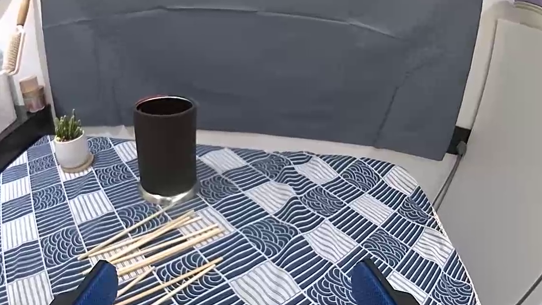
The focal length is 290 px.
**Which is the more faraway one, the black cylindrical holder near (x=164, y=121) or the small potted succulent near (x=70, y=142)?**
small potted succulent

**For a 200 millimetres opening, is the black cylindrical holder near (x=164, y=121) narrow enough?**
Yes.

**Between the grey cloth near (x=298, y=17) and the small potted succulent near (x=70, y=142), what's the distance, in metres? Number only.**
0.547

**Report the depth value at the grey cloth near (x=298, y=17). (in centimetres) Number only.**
54.7

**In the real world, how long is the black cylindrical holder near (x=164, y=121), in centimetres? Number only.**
18.9

